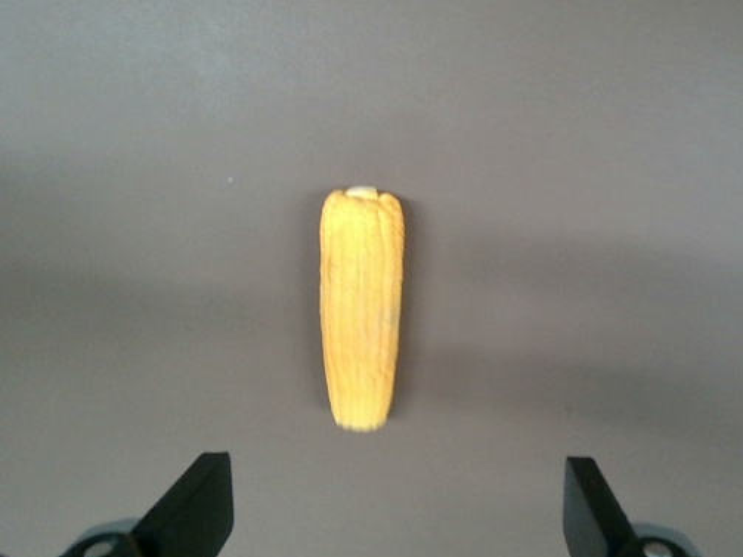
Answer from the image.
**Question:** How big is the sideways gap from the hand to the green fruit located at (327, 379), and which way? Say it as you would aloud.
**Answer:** not in frame

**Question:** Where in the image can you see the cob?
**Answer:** (362, 308)

